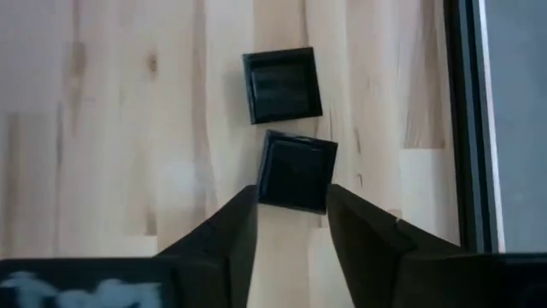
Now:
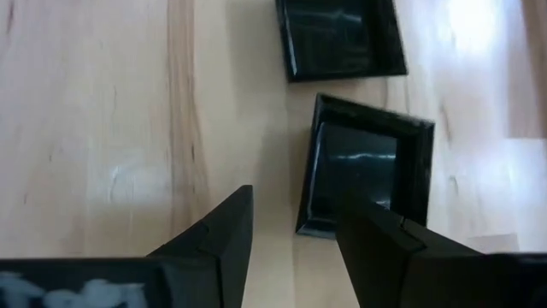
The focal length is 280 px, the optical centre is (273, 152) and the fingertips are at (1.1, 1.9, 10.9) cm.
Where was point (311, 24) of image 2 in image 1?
[267, 88]
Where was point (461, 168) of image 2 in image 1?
[366, 168]
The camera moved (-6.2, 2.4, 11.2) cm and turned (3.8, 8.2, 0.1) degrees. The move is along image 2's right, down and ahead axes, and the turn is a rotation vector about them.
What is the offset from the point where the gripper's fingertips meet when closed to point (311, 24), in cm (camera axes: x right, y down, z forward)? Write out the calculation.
Same point in image 1: (267, 88)
Lens distortion: small
With the camera's turn undone = (267, 88) rotated by (-3.8, -8.2, -0.1) degrees = (227, 107)
Shift in x = 227 - 311 = -84 px
Pixels from centre = 227 - 273 = -46 px
Depth = (focal length × move right - pixels from centre × move ahead) / shift = (280 × (-6.2) - (-46) × 11.2) / (-84) = (-1736 - (-515.2)) / (-84) = -1220.8 / (-84) = 14.5 cm
Right of the camera = (x - centre x) × depth / focal length = (311 - 273) × 14.5 / 280 = 2.0 cm
Down from the camera = (y - centre y) × depth / focal length = (24 - 152) × 14.5 / 280 = -6.6 cm
From the fingertips = (right, down, depth) - fingertips = (2.0, -6.6, 14.5) - (1.1, 1.9, 10.9) = (0.9, -8.5, 3.6) cm
Between the fingers? no
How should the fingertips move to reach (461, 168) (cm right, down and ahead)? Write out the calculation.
Same point in image 1: (366, 168)
Lens distortion: small
With the camera's turn undone = (366, 168) rotated by (-3.8, -8.2, -0.1) degrees = (324, 186)
Shift in x = 324 - 461 = -137 px
Pixels from centre = 324 - 273 = 51 px
Depth = (focal length × move right - pixels from centre × move ahead) / shift = (280 × (-6.2) - 51 × 11.2) / (-137) = (-1736 - 571.2) / (-137) = -2307.2 / (-137) = 16.8 cm
Right of the camera ≈ 11.4 cm
Down from the camera ≈ 0.9 cm
From the fingertips = (right, down, depth) - fingertips = (11.4, 0.9, 16.8) - (1.1, 1.9, 10.9) = (10.3, -1.0, 5.9) cm
Between the fingers? no
